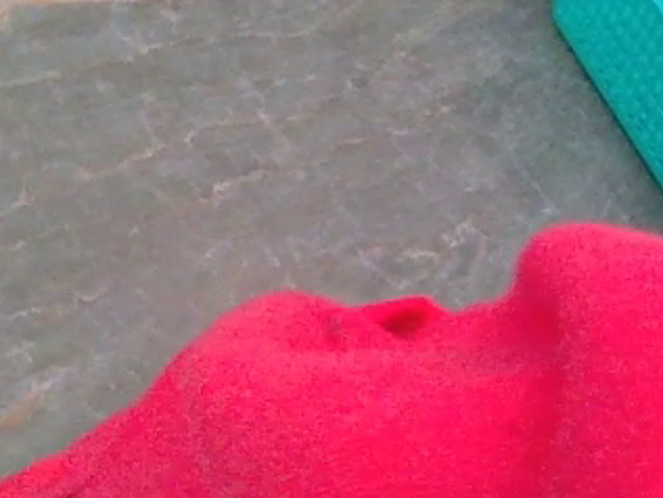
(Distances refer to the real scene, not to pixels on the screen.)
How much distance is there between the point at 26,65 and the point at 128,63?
54 millimetres

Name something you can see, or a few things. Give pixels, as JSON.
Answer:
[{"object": "red fabric", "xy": [643, 484]}]

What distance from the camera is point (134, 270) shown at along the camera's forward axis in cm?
41.4

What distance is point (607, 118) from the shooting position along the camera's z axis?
1.888 ft

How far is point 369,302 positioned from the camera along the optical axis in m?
0.436

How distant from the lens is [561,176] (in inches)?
20.80

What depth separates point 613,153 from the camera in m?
0.555

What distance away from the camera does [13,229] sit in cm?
41.1

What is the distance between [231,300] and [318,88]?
166 mm

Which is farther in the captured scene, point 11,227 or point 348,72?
point 348,72

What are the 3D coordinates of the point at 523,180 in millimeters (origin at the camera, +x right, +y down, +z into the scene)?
(123, -43, 517)

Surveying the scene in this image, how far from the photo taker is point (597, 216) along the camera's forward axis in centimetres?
51.6

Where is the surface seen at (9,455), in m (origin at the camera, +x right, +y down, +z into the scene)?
(-0.131, 0.085, 0.350)

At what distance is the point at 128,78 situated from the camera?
485 mm

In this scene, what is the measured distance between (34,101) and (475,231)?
0.253 meters

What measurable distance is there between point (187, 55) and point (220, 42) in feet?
0.082

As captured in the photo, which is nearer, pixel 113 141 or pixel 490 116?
pixel 113 141

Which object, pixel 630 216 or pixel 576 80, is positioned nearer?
pixel 630 216
